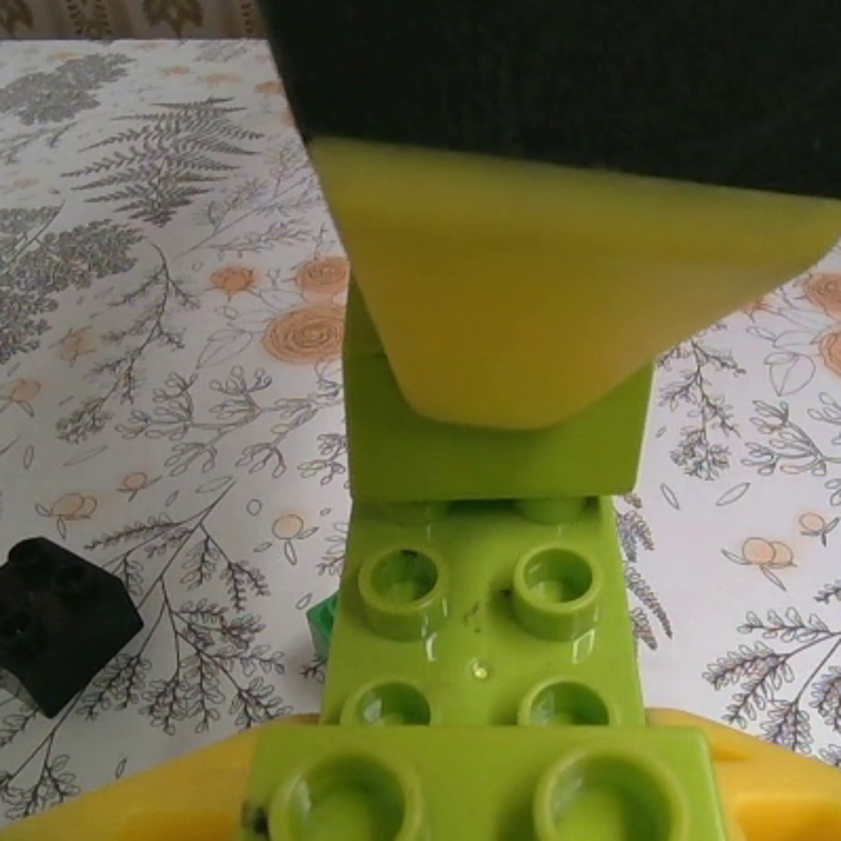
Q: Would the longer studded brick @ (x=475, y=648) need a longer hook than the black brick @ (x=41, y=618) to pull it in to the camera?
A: No
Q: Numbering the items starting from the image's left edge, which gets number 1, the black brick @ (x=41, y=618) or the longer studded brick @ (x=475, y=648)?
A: The black brick
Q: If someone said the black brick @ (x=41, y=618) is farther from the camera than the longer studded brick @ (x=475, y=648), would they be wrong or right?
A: Right
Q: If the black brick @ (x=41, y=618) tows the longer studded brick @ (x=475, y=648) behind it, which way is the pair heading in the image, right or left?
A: Left
